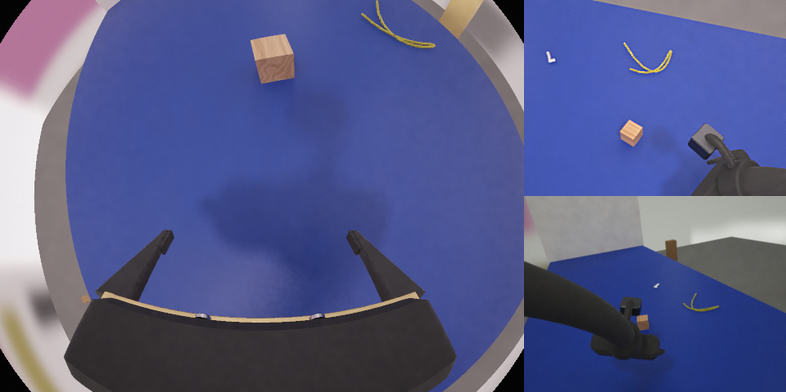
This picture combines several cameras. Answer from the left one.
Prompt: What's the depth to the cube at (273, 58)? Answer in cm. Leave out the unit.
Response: 12.9

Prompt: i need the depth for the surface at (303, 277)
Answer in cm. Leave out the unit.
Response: 13.7

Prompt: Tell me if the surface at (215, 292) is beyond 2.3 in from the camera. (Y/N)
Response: Y

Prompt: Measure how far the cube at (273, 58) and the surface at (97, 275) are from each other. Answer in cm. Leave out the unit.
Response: 33.0

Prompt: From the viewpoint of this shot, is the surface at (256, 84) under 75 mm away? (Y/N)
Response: N

